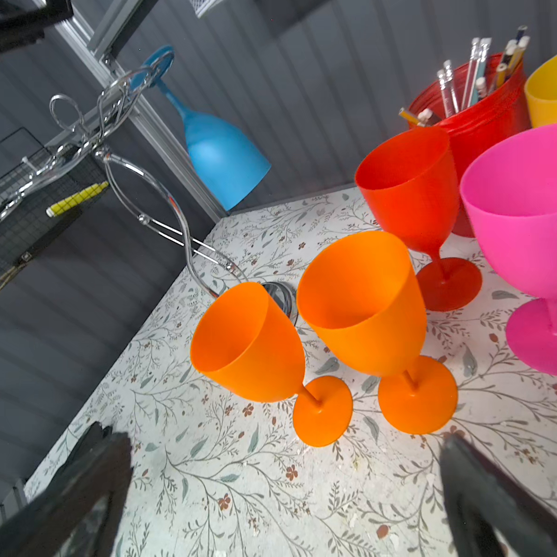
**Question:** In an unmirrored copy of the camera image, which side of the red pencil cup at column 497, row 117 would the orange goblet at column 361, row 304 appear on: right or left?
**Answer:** left

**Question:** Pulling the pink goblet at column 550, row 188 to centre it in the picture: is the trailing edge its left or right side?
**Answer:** right

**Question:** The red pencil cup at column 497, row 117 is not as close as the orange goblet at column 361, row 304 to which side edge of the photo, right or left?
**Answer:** left

